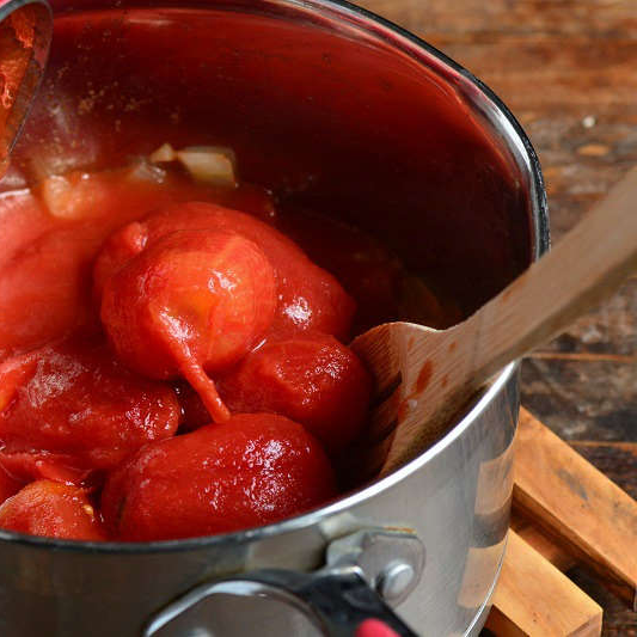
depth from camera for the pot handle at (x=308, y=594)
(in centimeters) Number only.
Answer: 31.7
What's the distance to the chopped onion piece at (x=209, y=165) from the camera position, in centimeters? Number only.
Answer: 47.9
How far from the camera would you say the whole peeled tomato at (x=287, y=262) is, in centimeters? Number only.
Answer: 43.1
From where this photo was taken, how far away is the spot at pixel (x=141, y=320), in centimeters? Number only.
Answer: 39.1
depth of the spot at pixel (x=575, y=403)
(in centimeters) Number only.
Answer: 46.2
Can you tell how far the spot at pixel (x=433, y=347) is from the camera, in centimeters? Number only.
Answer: 36.8
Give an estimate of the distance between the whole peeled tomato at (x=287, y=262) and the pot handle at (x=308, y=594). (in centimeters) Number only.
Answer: 13.1
